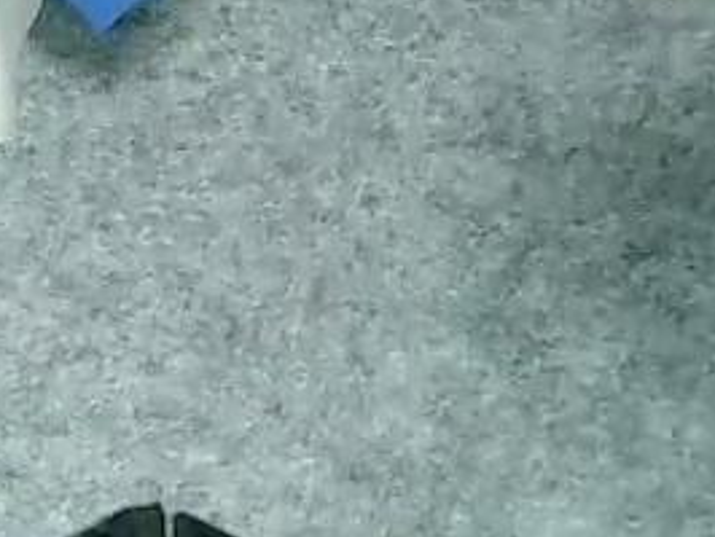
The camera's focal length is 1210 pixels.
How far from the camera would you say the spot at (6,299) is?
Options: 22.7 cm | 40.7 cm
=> 22.7 cm
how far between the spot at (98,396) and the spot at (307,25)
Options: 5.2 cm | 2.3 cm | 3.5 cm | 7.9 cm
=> 7.9 cm
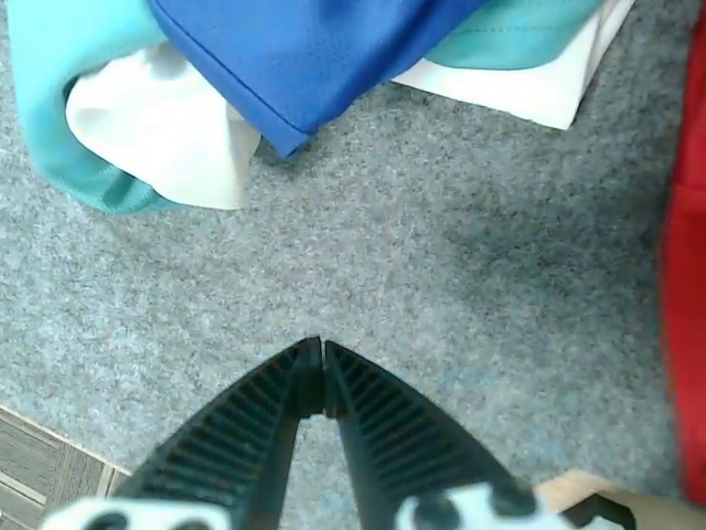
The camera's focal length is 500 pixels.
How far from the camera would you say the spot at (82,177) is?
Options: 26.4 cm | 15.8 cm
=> 15.8 cm
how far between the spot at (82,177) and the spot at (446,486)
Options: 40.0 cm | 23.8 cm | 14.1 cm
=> 14.1 cm
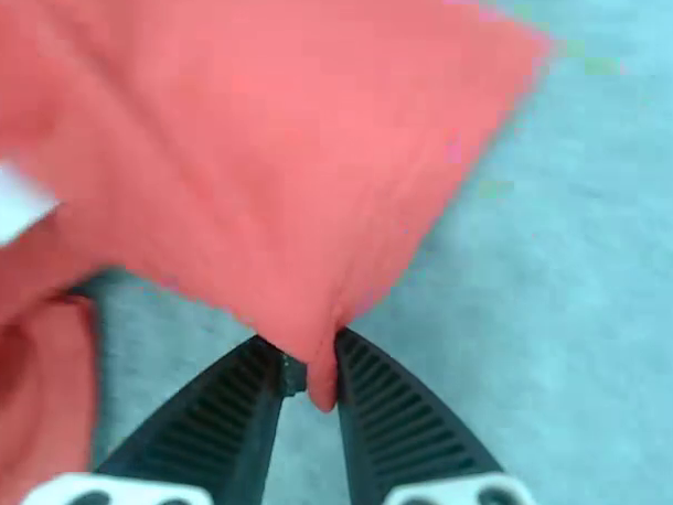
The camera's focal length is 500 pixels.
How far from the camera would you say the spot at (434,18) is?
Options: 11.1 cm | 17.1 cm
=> 17.1 cm
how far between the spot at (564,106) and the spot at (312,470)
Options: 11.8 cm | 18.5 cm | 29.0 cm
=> 18.5 cm
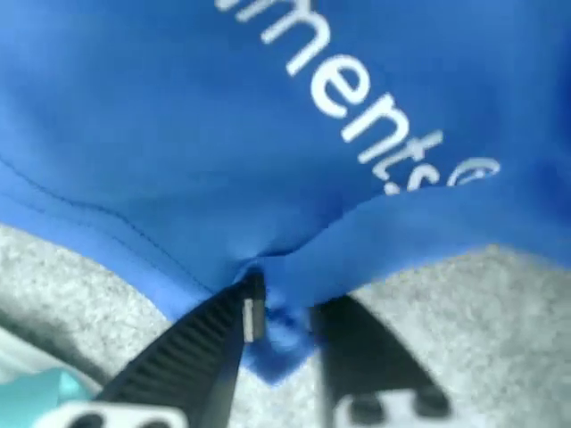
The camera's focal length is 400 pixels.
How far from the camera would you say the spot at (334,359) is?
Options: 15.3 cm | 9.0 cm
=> 9.0 cm
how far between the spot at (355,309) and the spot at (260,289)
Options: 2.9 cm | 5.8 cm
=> 2.9 cm
